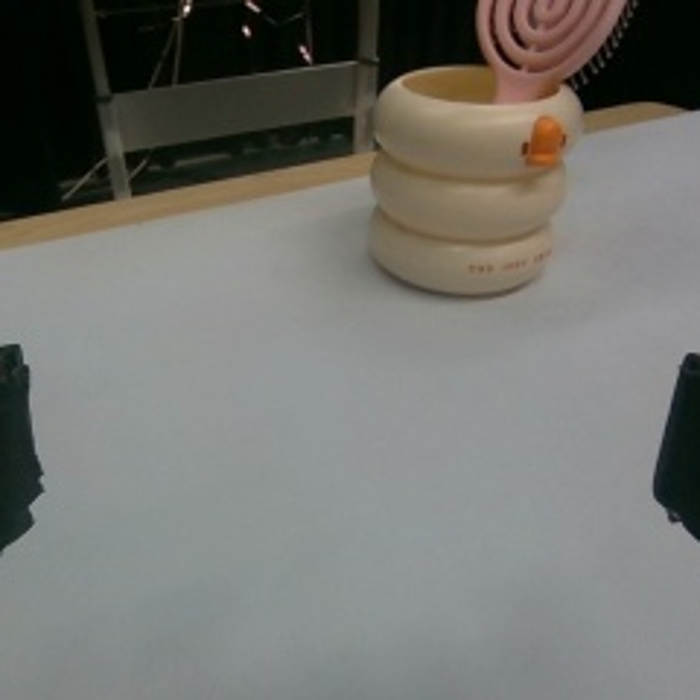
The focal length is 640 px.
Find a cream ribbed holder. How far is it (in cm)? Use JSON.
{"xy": [468, 167], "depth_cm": 29.7}
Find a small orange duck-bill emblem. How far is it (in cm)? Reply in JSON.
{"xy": [541, 150], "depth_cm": 28.7}
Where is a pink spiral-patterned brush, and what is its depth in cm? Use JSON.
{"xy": [549, 39], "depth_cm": 28.2}
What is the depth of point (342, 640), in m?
0.19
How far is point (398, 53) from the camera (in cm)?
206.0
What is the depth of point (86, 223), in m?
0.48
